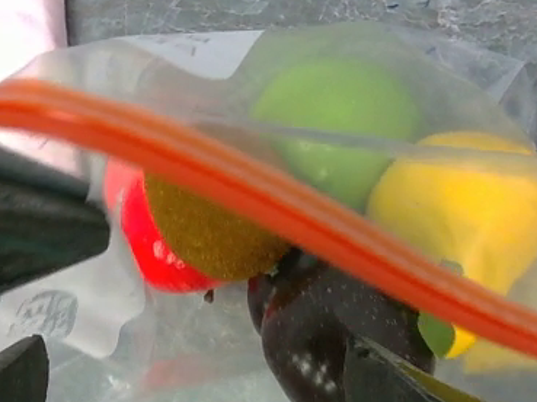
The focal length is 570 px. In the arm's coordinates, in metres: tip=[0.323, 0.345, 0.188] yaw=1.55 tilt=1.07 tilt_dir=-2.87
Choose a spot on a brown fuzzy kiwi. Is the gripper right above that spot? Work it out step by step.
Brown fuzzy kiwi: pixel (227, 248)
Going straight down, the gripper lands at: (280, 343)
Error right in the image ~ -0.022 m
Error up in the image ~ 0.038 m
Image right, in the arm's axes = (cos(yaw), sin(yaw)) = (cos(1.55), sin(1.55)) = (0.021, 1.000)
Image up, in the arm's axes = (-sin(yaw), cos(yaw)) = (-1.000, 0.021)
Move = error right * image right + error up * image up = -0.022 * (0.021, 1.000) + 0.038 * (-1.000, 0.021) = (-0.038, -0.021) m
Goal = tip + move = (0.323, 0.345) + (-0.038, -0.021) = (0.285, 0.324) m
Distance to move = sqrt((-0.038)**2 + (-0.021)**2) = 0.043 m
Lined up (within 0.02 m)? 0.043 >= 0.02, so no
